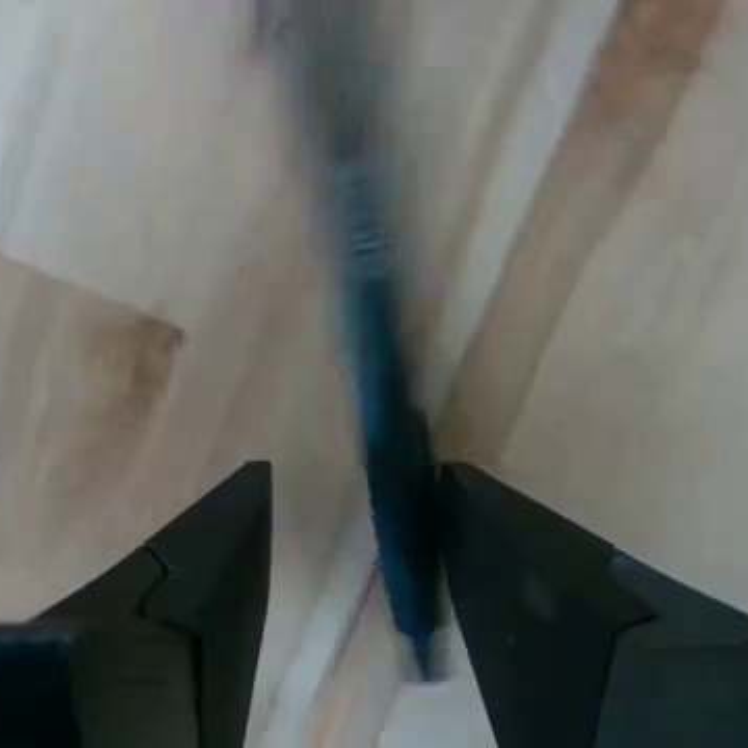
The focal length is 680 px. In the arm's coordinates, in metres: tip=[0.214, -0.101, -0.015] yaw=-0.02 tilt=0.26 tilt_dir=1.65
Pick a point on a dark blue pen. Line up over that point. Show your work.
Dark blue pen: pixel (379, 449)
Where the gripper would land: (368, 497)
Offset right in the image ≈ 0.002 m
Offset up in the image ≈ 0.009 m
Image right, in the arm's axes = (cos(yaw), sin(yaw)) = (cos(-0.02), sin(-0.02)) = (1.000, -0.020)
Image up, in the arm's axes = (-sin(yaw), cos(yaw)) = (0.020, 1.000)
Move = offset right × image right + offset up × image up = 0.002 × (1.000, -0.020) + 0.009 × (0.020, 1.000) = (0.002, 0.009) m
New position = tip + move = (0.214, -0.101) + (0.002, 0.009) = (0.216, -0.092) m
Distance to move = √(0.002² + 0.009²) = 0.009 m
Lined up before moving (within 0.02 m)? 0.009 < 0.02, so yes
